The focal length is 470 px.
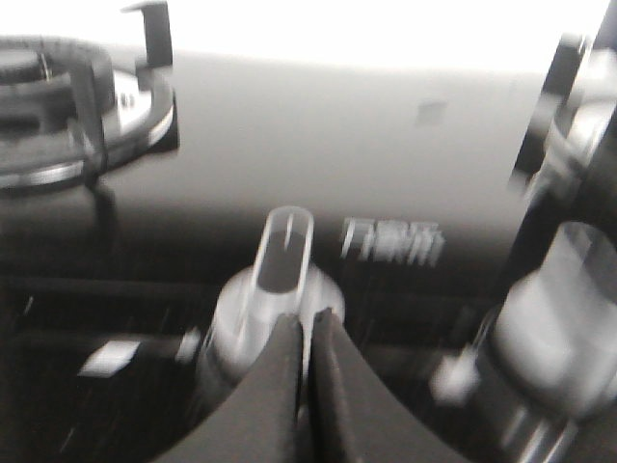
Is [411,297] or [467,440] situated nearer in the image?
[467,440]

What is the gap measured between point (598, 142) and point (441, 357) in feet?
0.732

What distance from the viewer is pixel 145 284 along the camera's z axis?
7.61 inches

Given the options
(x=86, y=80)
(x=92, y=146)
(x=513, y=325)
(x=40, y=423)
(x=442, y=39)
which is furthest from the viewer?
(x=442, y=39)

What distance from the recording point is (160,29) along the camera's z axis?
0.358 m

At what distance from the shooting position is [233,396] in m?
0.073

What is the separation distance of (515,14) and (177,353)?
1.742 ft

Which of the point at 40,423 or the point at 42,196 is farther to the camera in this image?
the point at 42,196

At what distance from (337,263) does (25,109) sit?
0.610 feet

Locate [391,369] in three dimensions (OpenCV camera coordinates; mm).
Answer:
(29, 55, 167)

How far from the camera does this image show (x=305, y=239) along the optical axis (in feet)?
0.522

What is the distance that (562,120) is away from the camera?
0.342 meters

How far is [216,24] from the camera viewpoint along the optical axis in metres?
0.534

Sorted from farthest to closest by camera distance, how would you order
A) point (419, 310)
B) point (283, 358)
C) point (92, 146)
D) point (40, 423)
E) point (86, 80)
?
1. point (92, 146)
2. point (86, 80)
3. point (419, 310)
4. point (40, 423)
5. point (283, 358)

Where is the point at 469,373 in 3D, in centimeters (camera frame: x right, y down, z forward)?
(5.6, 5.7, 16.9)

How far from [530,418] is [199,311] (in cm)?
12.1

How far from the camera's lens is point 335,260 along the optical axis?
0.214 meters

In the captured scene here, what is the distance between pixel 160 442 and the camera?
0.140 m

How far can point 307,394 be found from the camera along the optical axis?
0.097 meters

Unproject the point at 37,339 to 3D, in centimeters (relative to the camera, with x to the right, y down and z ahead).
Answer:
(-9.5, 4.4, 16.7)

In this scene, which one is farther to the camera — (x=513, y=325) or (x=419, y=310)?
(x=419, y=310)

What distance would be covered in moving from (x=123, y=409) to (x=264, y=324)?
0.053 meters

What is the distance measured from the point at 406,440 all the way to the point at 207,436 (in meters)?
0.025
